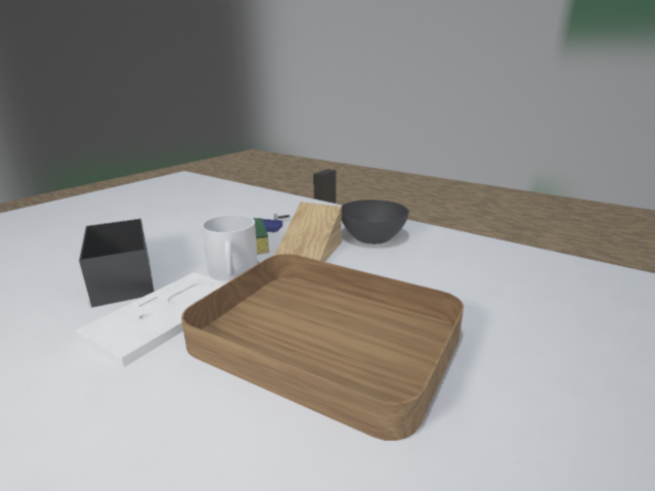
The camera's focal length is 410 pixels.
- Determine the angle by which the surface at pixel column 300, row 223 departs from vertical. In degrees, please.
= 62
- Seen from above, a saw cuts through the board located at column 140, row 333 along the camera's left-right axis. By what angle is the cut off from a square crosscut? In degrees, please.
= 33
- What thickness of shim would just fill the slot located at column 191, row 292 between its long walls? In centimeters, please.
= 3.8
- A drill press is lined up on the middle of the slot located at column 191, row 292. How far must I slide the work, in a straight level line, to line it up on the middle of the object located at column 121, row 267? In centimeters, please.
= 15.2
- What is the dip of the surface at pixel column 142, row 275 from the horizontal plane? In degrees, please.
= 90
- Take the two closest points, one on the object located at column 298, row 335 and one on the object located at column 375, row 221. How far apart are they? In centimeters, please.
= 15.9
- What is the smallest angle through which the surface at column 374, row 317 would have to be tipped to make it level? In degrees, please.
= 0
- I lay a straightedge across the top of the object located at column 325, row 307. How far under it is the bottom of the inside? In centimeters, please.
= 4.3
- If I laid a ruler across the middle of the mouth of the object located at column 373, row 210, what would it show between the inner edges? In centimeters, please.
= 13.6
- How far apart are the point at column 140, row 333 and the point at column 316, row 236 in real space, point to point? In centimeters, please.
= 33.9
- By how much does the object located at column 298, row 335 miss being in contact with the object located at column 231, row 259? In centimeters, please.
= 3.7
